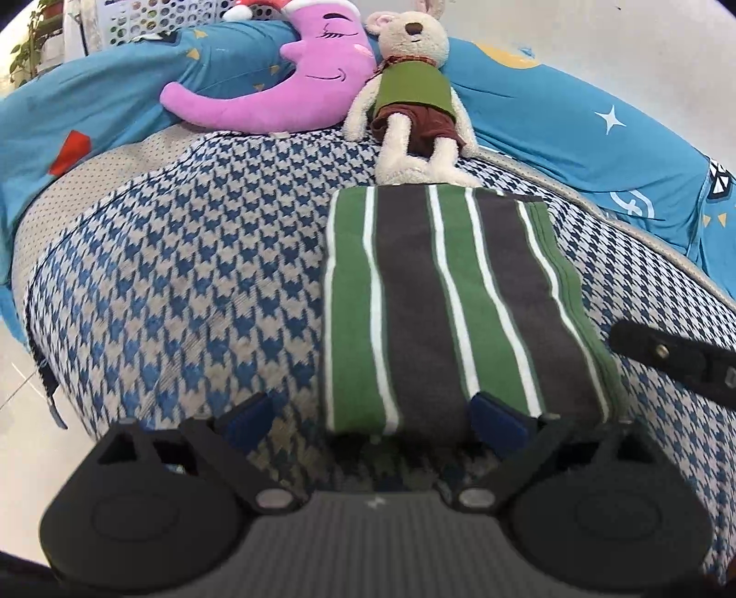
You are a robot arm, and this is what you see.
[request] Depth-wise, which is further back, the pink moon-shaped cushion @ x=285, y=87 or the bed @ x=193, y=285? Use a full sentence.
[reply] Between the pink moon-shaped cushion @ x=285, y=87 and the bed @ x=193, y=285, the more distant from the lens is the pink moon-shaped cushion.
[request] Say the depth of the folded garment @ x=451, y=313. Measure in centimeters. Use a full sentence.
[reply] The camera sees the folded garment @ x=451, y=313 at a depth of 19.3 cm.
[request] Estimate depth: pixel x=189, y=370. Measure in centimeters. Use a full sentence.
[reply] From the lens, pixel x=189, y=370 is about 17.4 cm away.
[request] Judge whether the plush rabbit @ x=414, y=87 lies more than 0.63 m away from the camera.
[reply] No
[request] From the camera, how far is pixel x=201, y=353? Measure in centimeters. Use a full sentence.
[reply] Seen from the camera, pixel x=201, y=353 lies at a depth of 18.2 cm.
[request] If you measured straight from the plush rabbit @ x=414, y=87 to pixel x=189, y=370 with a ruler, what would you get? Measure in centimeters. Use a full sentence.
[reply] Measured in 3D, the distance from the plush rabbit @ x=414, y=87 to pixel x=189, y=370 is 40.2 cm.
